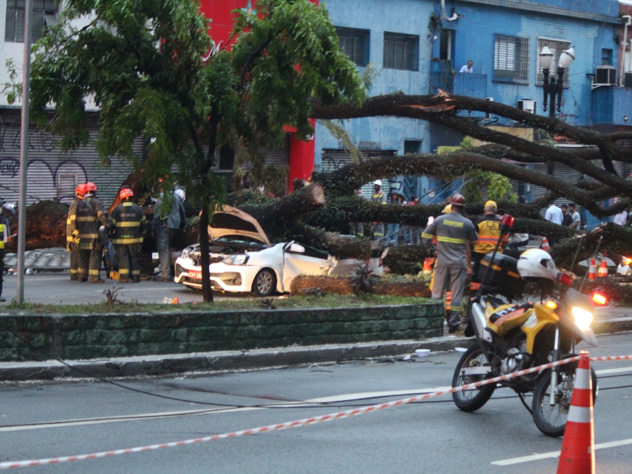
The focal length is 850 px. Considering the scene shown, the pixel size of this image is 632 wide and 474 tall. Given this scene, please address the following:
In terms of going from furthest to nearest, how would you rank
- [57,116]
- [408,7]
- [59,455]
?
[408,7]
[57,116]
[59,455]

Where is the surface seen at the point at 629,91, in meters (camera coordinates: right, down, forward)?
(12.34, -5.73, 33.48)

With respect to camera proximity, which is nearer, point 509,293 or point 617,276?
point 509,293

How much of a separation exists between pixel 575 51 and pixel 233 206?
21.4 meters

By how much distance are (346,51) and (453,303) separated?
18224mm

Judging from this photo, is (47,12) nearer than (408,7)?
Yes

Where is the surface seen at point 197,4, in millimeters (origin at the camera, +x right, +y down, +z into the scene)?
(-1401, -2743, 9992)

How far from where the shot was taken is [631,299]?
15.9m

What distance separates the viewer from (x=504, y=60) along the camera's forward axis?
3201cm

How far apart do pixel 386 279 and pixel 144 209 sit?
24.1 ft

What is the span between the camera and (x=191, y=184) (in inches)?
411

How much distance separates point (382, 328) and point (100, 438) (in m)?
5.28

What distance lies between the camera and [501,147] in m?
17.7

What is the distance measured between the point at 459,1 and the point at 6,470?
2793 cm

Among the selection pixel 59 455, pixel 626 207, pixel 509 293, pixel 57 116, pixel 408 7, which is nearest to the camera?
pixel 59 455

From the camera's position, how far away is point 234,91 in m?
10.4

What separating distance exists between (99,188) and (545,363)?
19517mm

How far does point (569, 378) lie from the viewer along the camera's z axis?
21.8 ft

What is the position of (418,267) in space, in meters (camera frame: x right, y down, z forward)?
(2.06, 0.61, 17.03)

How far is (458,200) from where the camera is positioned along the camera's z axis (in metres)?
12.1

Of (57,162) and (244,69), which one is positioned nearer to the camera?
(244,69)

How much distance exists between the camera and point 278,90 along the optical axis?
10216mm

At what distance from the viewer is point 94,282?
16679mm
